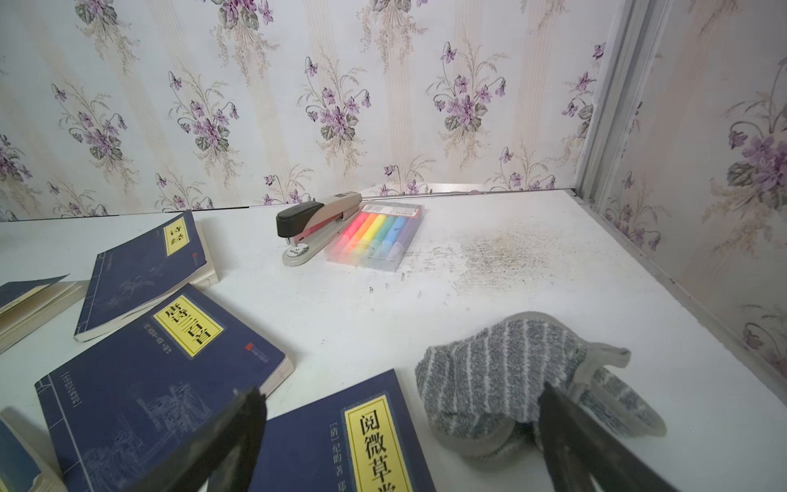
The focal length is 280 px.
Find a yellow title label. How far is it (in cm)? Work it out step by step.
Position in the image: (378, 460)
Edges: (352, 455), (399, 442)
Apparent span = √((399 - 352)² + (455 - 442)²) = 49 px
Physical span ≈ 3.2 cm
Depth = focal length × physical span / apparent span = 280 × 3.2 / 49 = 18.3 cm
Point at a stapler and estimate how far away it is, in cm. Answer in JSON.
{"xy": [310, 222], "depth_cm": 36.5}
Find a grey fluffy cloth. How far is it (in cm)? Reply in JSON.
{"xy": [482, 376], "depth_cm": 17.6}
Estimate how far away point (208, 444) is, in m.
0.07
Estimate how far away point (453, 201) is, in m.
0.46
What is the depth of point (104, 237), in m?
0.47
